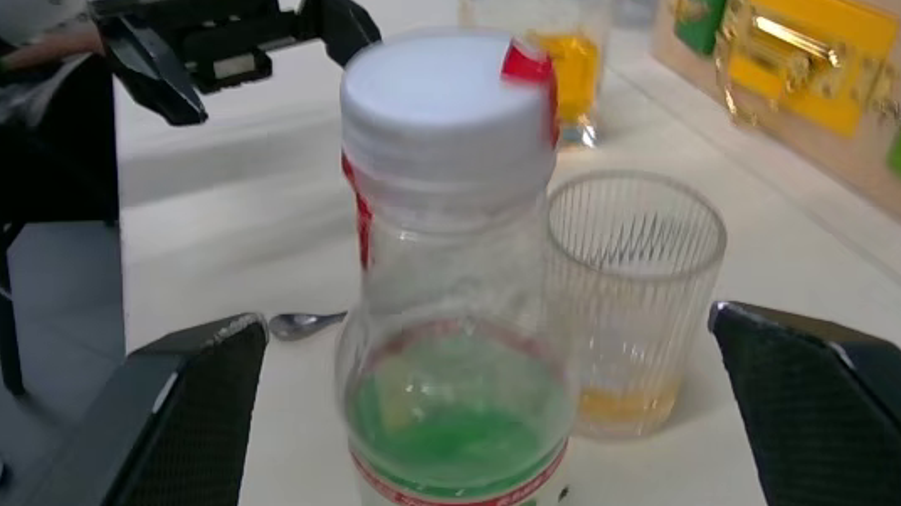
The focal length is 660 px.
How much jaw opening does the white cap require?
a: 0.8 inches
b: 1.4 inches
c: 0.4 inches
b
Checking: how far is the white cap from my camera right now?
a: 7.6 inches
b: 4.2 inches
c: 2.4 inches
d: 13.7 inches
b
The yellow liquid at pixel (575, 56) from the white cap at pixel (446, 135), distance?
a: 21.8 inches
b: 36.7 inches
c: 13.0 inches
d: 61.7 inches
c
